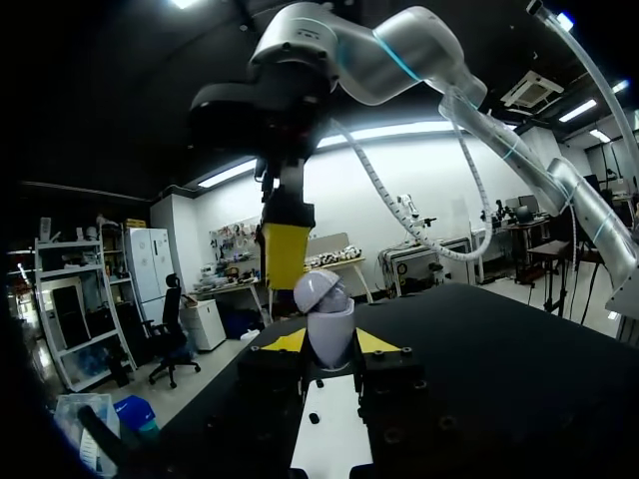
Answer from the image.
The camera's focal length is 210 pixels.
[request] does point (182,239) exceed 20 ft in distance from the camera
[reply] No.
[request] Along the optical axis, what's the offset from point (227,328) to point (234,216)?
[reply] 2.4 ft farther.
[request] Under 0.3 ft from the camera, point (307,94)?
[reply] No.
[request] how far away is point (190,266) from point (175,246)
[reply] approx 1.5 ft
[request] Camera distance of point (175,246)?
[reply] 9.1 ft, roughly.
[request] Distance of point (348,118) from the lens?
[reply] Depth: 8.6 ft.
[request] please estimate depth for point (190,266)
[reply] Depth: 9.9 ft.
